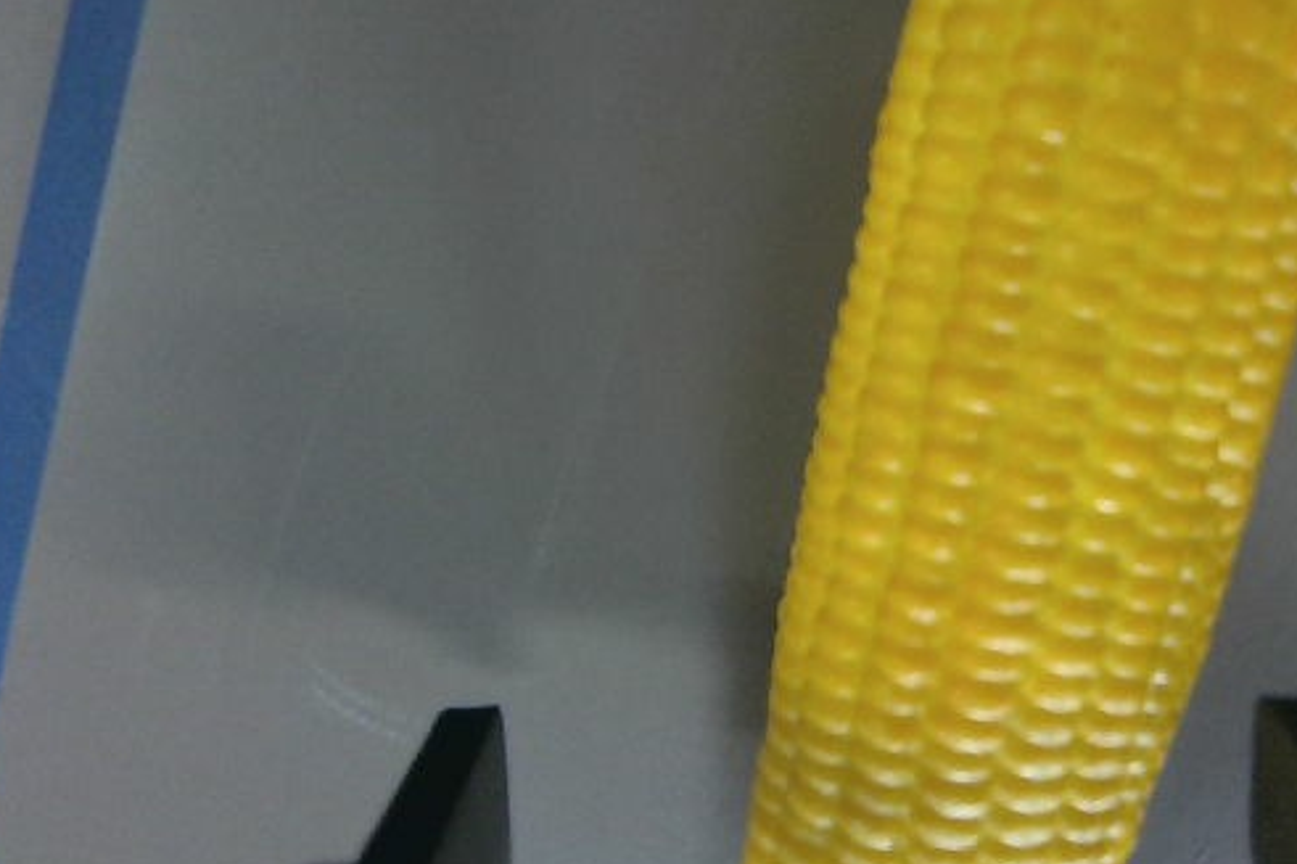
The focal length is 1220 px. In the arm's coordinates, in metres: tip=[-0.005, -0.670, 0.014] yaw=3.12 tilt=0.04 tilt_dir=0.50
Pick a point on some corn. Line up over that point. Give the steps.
Corn: at (1116, 130)
Where the gripper would land: (867, 730)
Gap right in the image: about 0.021 m
Gap up in the image: about 0.077 m
Image right, in the arm's axes = (cos(yaw), sin(yaw)) = (cos(3.12), sin(3.12)) = (-1.000, 0.022)
Image up, in the arm's axes = (-sin(yaw), cos(yaw)) = (-0.022, -1.000)
Move = gap right * image right + gap up * image up = 0.021 * (-1.000, 0.022) + 0.077 * (-0.022, -1.000) = (-0.023, -0.077) m
Goal = tip + move = (-0.005, -0.670) + (-0.023, -0.077) = (-0.028, -0.747) m
Distance to move = sqrt((-0.023)^2 + (-0.077)^2) = 0.080 m
Lined up before moving (within 0.02 m)? 0.080 >= 0.02, so no
